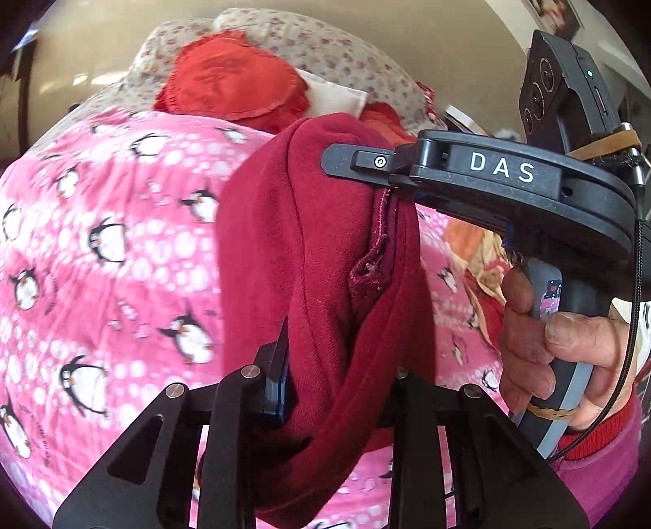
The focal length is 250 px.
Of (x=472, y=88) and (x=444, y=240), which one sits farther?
(x=472, y=88)

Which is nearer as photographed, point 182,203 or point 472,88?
point 182,203

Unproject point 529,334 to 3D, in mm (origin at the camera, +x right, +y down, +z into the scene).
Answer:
(90, 30, 77)

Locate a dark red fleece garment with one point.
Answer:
(317, 252)

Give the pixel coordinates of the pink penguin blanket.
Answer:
(101, 244)

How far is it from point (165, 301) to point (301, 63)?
0.81 meters

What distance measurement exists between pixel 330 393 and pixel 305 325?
2.6 centimetres

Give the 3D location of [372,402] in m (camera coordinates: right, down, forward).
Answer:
(0.017, 0.045, 0.072)

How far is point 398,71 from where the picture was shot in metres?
0.73

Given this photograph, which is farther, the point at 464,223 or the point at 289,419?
the point at 464,223

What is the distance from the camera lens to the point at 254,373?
0.08 metres

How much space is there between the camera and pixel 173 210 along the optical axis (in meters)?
0.22

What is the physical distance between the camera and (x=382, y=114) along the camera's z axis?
80.2 cm

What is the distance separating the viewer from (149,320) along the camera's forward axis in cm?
18.5

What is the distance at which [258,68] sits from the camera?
478 mm

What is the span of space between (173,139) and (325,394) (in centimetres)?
32.3

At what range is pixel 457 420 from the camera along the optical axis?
6.3 centimetres

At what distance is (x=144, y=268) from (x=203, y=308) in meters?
0.07

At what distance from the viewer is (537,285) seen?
3.00 inches
